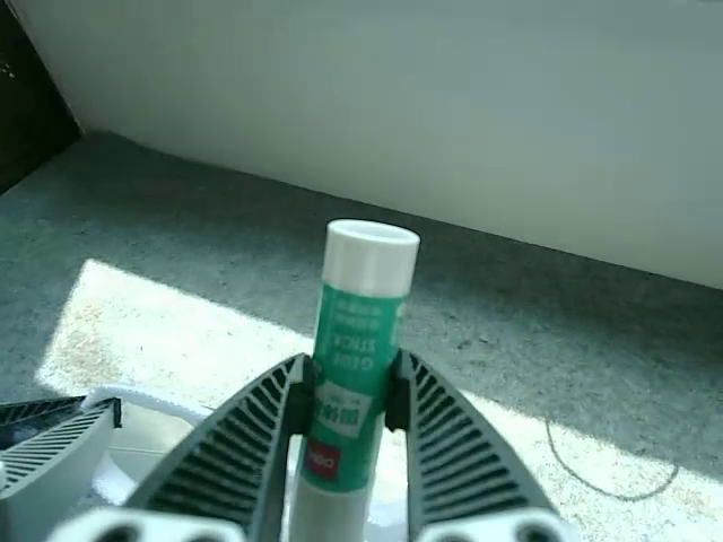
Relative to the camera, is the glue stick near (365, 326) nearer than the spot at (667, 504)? yes
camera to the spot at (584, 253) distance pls 486 mm
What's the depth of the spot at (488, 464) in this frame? 88 mm
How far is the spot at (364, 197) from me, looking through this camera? 557 mm
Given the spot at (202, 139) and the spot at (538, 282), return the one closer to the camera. the spot at (538, 282)
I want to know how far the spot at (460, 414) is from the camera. 103 mm
